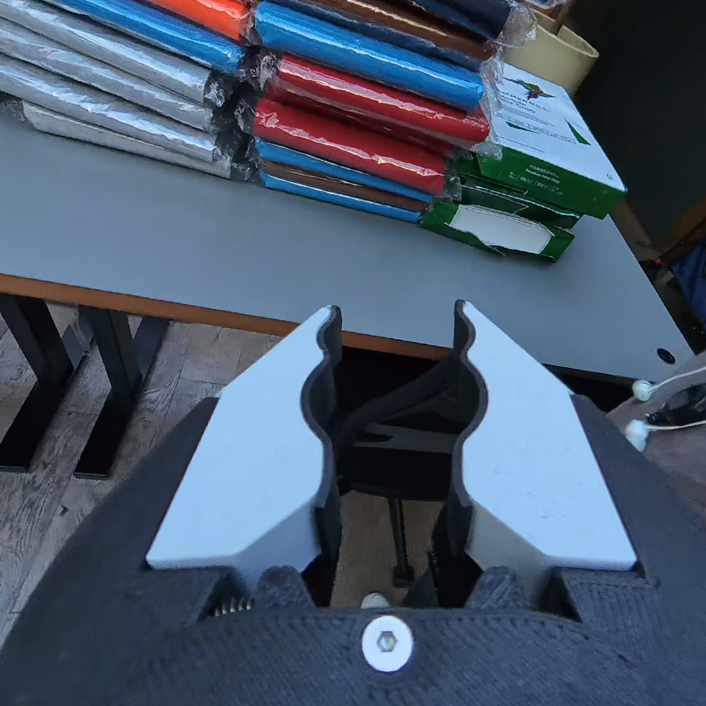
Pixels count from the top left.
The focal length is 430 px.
closer to camera (pixel column 533, row 309 vs pixel column 694, row 155): pixel column 533, row 309
pixel column 694, row 155 distance from pixel column 540, row 381 (meters): 3.54
deeper object, pixel column 18, row 488 vs pixel column 540, row 381: pixel column 18, row 488
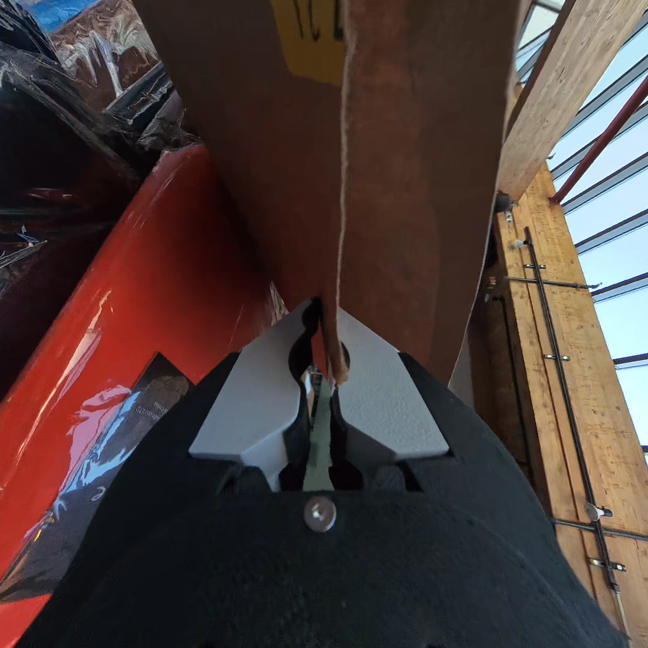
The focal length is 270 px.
closer to camera (pixel column 542, row 151 vs pixel column 77, row 579): pixel column 77, row 579
pixel column 414, row 214 distance from pixel column 5, row 326 (meters): 0.19
deeper object, pixel column 414, row 214 vs pixel column 426, row 89: pixel column 414, row 214
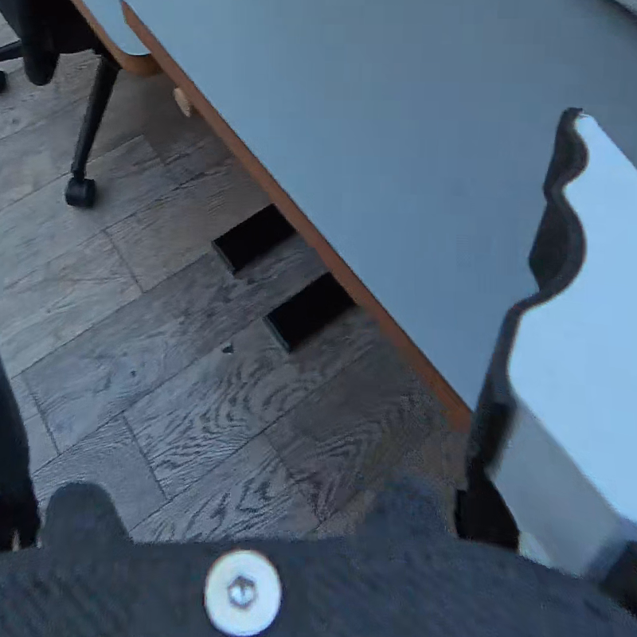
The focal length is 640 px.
closer to camera (pixel column 4, row 38 vs pixel column 560, row 383): pixel column 560, row 383
pixel column 470, row 260 distance from pixel column 621, row 446 (meters): 0.29
deeper object, pixel column 470, row 260 vs pixel column 560, row 223: pixel column 470, row 260
